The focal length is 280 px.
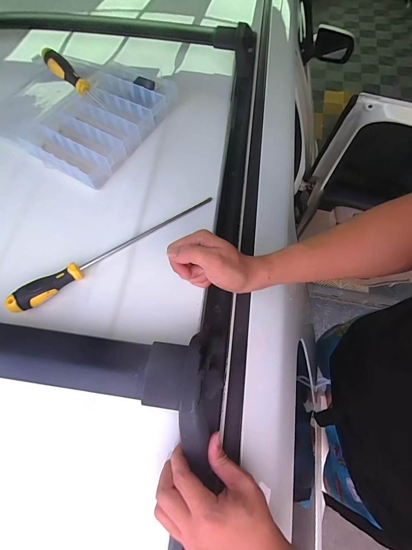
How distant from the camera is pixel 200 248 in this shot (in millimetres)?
338

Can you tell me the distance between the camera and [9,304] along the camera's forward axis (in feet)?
1.301

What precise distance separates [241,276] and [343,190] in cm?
102.8

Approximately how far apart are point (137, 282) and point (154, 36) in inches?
22.14

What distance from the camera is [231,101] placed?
604 millimetres

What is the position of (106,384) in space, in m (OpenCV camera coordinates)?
(-0.119, 0.131, 0.337)

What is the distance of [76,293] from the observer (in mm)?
437

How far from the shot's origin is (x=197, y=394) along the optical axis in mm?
320

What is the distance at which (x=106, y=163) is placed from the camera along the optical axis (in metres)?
0.496

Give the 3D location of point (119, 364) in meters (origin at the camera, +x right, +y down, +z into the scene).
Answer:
(-0.106, 0.110, 0.347)

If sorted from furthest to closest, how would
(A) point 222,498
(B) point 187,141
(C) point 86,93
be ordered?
(B) point 187,141
(C) point 86,93
(A) point 222,498

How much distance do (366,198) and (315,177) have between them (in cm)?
23.7

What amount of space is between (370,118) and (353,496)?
0.868 meters

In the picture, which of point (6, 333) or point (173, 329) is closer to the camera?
point (6, 333)

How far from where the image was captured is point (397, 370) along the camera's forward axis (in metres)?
0.398

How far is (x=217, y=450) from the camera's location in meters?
0.328

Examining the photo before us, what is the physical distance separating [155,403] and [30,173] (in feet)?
1.569

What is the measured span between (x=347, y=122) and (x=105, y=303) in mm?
865

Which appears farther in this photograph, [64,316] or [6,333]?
[64,316]

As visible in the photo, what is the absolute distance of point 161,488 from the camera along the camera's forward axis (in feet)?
0.991

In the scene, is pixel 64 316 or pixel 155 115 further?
pixel 155 115

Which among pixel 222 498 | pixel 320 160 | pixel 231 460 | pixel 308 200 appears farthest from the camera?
pixel 308 200

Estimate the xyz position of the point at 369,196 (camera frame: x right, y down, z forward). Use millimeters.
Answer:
(661, -319, 1141)
